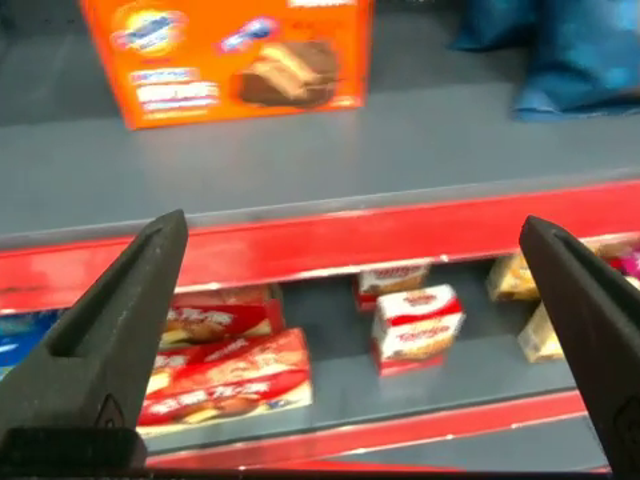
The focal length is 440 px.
distance camera to the orange box at pixel (235,54) ... 0.300 meters
distance camera to the surface at (99,107) ... 0.351 meters
distance camera to the surface at (124,447) ... 0.064 meters
distance camera to the surface at (16,28) ... 0.427 meters
